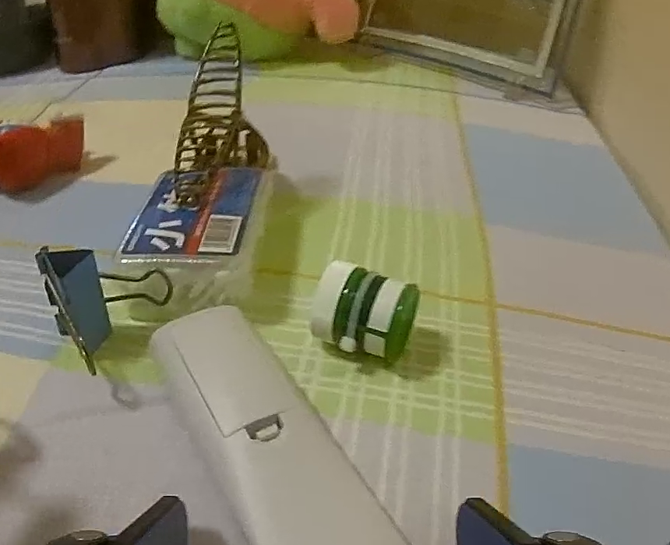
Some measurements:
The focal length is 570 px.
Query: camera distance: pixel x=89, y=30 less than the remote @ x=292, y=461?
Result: no
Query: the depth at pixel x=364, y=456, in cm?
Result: 18.1 centimeters
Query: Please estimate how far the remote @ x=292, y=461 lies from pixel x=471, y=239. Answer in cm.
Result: 16.7 centimeters
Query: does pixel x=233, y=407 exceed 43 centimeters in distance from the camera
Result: no
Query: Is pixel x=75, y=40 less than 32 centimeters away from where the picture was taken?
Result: no
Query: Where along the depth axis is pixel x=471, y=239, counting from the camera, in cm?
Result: 28.9 centimeters
